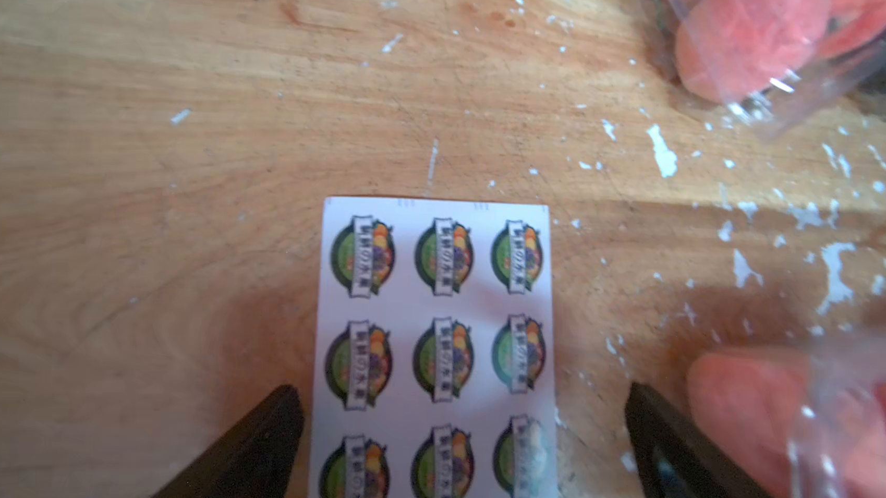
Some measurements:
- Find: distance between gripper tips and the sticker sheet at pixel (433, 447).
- 0.8 in
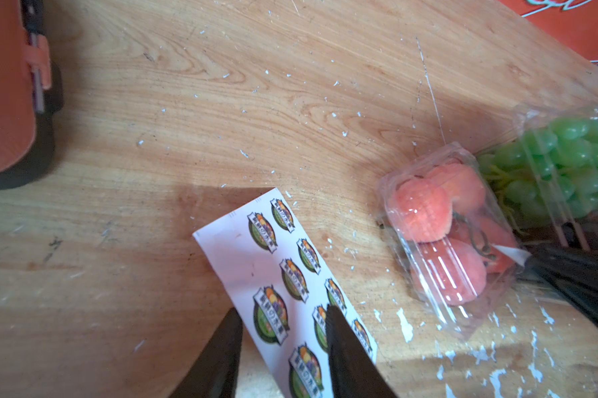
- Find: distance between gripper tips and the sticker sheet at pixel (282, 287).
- 0.5 in
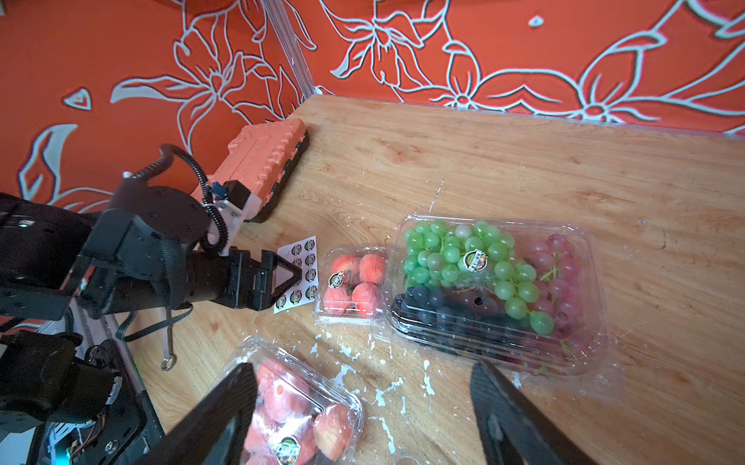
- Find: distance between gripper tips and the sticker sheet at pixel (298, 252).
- 15.0 in
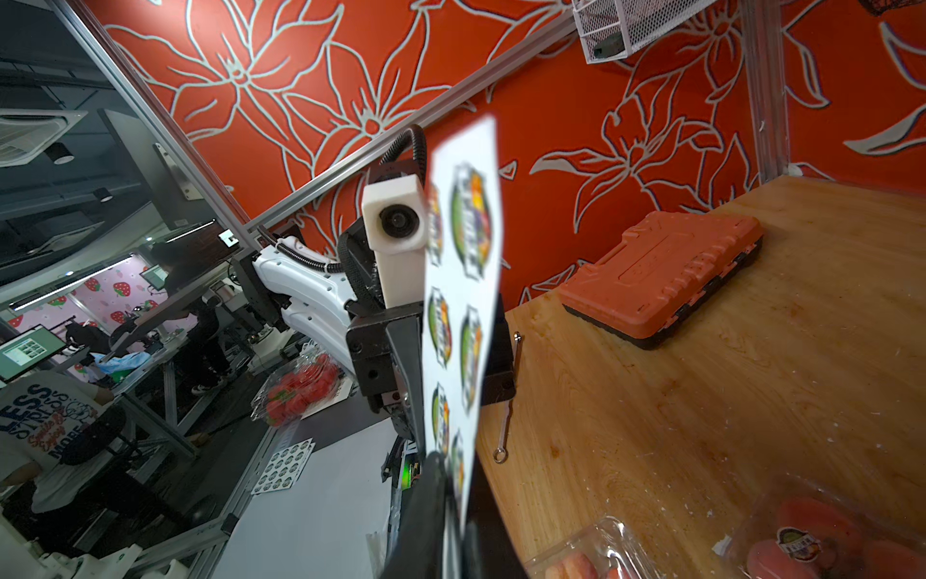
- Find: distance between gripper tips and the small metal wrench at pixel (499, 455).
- 16.3 in
